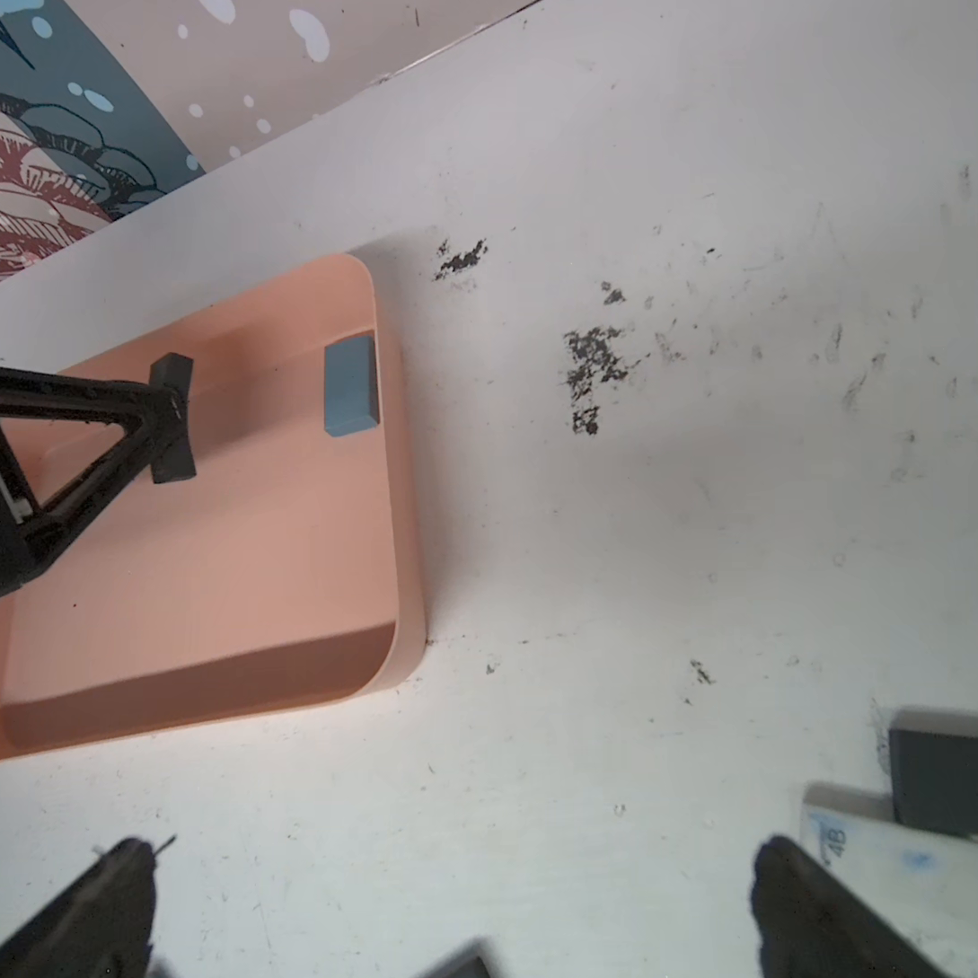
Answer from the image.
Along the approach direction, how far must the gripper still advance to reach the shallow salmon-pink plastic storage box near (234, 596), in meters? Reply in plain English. The along-axis distance from the fingertips to the shallow salmon-pink plastic storage box works out to 0.183 meters.
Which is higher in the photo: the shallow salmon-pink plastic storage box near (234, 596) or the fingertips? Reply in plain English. The shallow salmon-pink plastic storage box near (234, 596) is higher in the photo.
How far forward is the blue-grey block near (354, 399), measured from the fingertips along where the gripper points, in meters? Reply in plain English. Along the gripper's pointing direction, the blue-grey block near (354, 399) lies ahead of the fingertips by 0.218 meters.
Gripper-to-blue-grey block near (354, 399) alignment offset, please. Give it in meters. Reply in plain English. Pointing the fingers straight at the blue-grey block near (354, 399) calls for a shift of 0.049 meters left and 0.011 meters up.
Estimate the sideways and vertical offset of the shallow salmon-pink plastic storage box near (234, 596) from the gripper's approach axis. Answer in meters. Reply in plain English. The in-plane displacement from the gripper axis to the shallow salmon-pink plastic storage box near (234, 596) amounts to 0.107 meters left and 0.070 meters down.
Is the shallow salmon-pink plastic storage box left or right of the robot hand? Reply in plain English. In the photo, the shallow salmon-pink plastic storage box is found to the left of the gripper.
